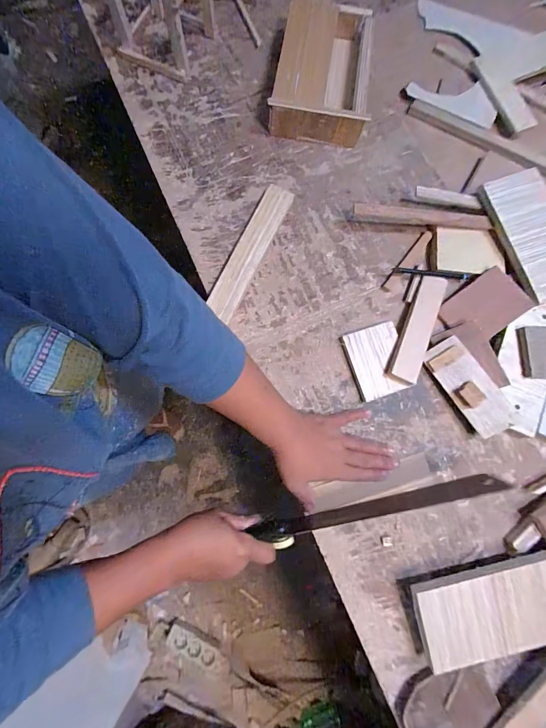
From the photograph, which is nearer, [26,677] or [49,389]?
[49,389]

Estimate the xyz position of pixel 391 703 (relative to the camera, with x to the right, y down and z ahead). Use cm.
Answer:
(13.5, 38.6, 43.5)

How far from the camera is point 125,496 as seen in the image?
113.9cm

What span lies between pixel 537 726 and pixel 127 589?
1.563 ft

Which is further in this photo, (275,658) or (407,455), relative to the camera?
(275,658)

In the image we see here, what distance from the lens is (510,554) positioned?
449mm

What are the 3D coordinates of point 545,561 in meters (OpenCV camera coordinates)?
(0.317, 0.224, 0.426)

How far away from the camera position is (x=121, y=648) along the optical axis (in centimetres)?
98.4

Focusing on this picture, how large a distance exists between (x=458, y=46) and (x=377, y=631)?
87.9 centimetres

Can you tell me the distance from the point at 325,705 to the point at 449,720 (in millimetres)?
810

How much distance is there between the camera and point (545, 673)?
0.429 metres

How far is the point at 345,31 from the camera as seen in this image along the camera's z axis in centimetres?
49.5

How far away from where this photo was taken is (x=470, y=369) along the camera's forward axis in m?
0.450

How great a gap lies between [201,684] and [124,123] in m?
1.399

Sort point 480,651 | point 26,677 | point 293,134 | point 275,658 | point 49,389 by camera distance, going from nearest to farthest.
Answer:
1. point 49,389
2. point 26,677
3. point 480,651
4. point 293,134
5. point 275,658

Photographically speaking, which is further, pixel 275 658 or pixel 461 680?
pixel 275 658

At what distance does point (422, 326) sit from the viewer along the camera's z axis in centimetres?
47.3

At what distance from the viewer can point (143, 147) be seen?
503mm

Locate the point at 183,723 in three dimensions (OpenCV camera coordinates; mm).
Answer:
(-242, 937, 986)

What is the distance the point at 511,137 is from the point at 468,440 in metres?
0.479

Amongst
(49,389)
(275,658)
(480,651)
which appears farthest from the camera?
(275,658)

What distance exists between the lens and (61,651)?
0.325 m

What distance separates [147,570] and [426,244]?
1.800ft
